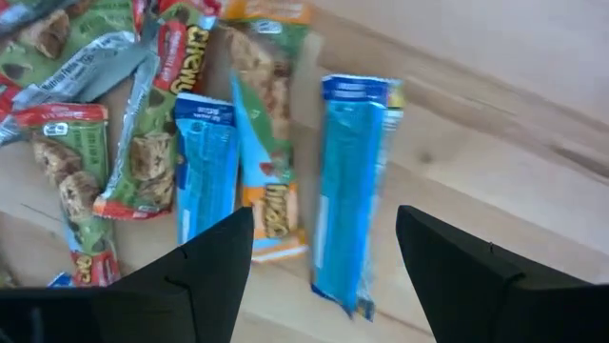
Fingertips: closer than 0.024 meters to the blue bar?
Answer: no
